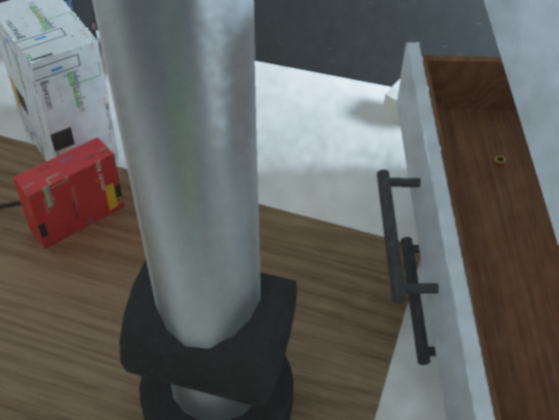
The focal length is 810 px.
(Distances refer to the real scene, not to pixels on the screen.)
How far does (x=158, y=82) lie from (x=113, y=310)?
413 millimetres

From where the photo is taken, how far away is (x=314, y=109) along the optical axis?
0.933m

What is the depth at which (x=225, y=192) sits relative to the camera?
43.1 cm

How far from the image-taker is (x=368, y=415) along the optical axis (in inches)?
26.44

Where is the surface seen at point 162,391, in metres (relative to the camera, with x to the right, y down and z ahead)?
(-0.093, 0.145, 0.646)

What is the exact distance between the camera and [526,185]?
2.350 feet

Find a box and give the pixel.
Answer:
[70,191]

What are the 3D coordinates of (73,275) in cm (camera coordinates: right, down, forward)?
(-19.3, 6.1, 76.5)

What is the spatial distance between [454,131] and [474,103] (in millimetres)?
41

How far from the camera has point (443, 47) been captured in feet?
3.595

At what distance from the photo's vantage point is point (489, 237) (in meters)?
0.675

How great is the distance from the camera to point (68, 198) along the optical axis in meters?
0.764

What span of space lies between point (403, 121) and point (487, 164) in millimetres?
87

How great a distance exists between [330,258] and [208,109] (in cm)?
42.2

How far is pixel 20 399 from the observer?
2.226 ft
